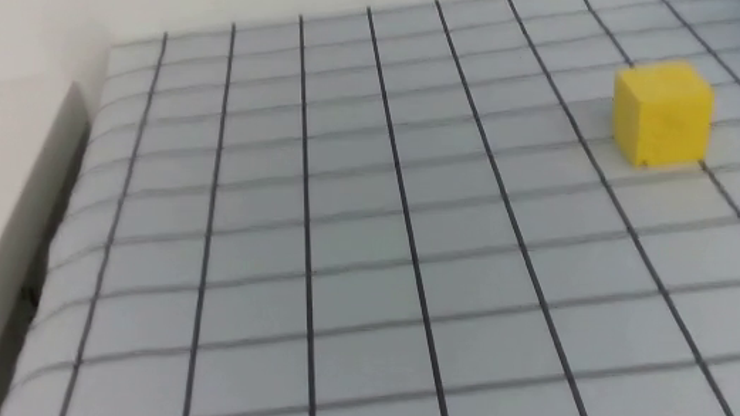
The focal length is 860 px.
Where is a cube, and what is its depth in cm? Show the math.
Pixel: (661, 114)
Opposite edges: (663, 61), (663, 165)
Apparent size = 165 - 61 = 104 px
Actual size ≈ 5.4 cm
Depth = focal length * actual size / apparent size = 860 * 5.4 / 104 = 44.7 cm
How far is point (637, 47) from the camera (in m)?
0.563
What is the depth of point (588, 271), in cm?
39.1
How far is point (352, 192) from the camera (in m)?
0.463
